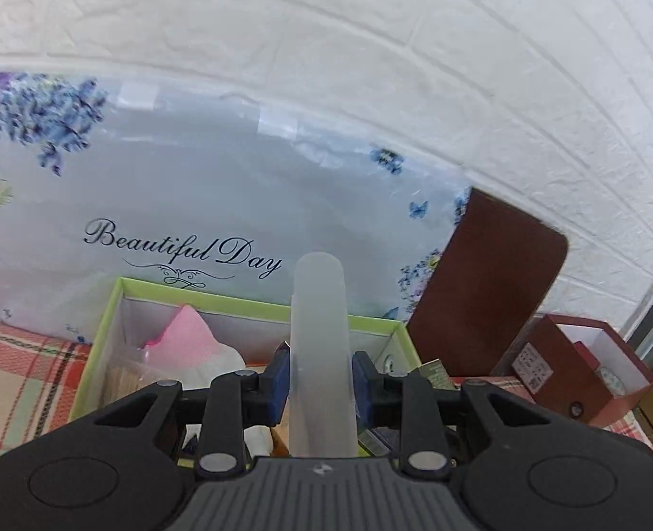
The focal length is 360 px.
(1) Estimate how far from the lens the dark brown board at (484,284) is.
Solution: I'd estimate 38.1 centimetres.
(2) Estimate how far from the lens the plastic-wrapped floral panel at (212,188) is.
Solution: I'd estimate 25.7 centimetres.
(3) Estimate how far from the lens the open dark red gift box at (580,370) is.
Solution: I'd estimate 38.9 centimetres.
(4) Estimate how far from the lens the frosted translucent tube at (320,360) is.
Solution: I'd estimate 15.2 centimetres.
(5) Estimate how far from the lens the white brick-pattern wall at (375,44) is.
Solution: I'd estimate 24.4 centimetres.
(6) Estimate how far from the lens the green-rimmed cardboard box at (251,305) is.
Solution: I'd estimate 31.0 centimetres.
